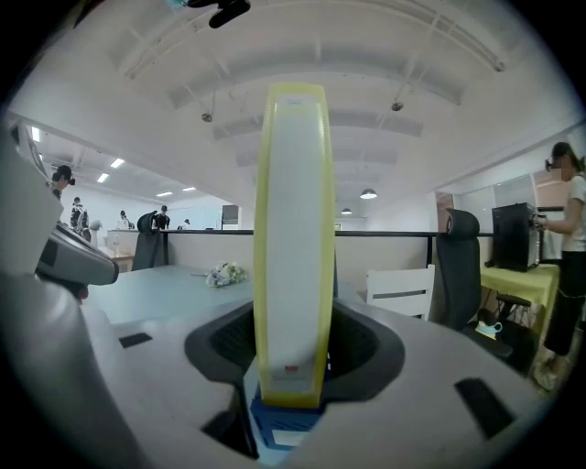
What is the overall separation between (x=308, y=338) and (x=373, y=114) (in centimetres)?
384.0

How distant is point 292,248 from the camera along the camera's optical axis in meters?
0.08

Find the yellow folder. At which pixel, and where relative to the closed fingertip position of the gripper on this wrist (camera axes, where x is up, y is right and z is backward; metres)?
(293,229), offset (0.054, 0.007, 0.027)

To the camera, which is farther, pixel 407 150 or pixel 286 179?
pixel 407 150

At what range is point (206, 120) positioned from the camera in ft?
5.72

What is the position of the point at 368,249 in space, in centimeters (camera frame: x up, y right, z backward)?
(-9.5, 38.8, -66.7)

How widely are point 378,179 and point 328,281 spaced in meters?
5.85

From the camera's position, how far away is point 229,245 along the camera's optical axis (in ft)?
2.48

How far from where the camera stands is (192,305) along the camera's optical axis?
350 millimetres

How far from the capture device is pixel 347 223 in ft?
20.25

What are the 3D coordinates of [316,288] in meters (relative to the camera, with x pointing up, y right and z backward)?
(-0.033, 0.013, -0.077)

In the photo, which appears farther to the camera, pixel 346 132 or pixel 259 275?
pixel 346 132

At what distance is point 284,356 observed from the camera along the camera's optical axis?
71 mm

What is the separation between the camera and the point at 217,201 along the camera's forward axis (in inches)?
193.60

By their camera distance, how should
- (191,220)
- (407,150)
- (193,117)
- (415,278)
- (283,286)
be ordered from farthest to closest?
(191,220)
(407,150)
(193,117)
(415,278)
(283,286)

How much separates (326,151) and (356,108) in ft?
11.77

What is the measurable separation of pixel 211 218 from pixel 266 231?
5.76 m

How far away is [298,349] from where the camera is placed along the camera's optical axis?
7.2 centimetres
